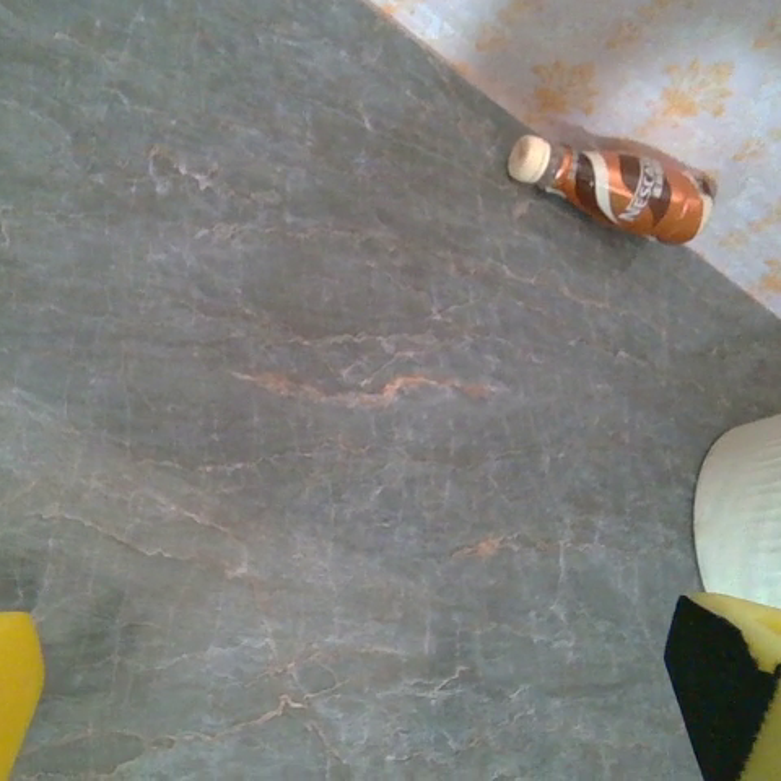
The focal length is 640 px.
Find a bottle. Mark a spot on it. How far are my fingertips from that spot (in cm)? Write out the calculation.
Where the fingertips would meet: pixel (351, 628), depth: about 9.4 cm
Bottle: pixel (638, 194), depth: about 48.1 cm
Forward = object depth - fingertip depth = 48.1 - 9.4 = 38.7 cm
Right of the fingertips: about 22.2 cm
Down from the fingertips: about -18.4 cm
Straight-line distance = sqrt(forward^2 + right^2 + down^2) = sqrt(38.7^2 + 22.2^2 + (-18.4)^2) = 48.3 cm
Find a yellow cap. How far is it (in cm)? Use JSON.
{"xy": [531, 155], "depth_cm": 47.0}
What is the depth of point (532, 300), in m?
0.468
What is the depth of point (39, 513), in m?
0.284
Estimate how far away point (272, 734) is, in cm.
30.4
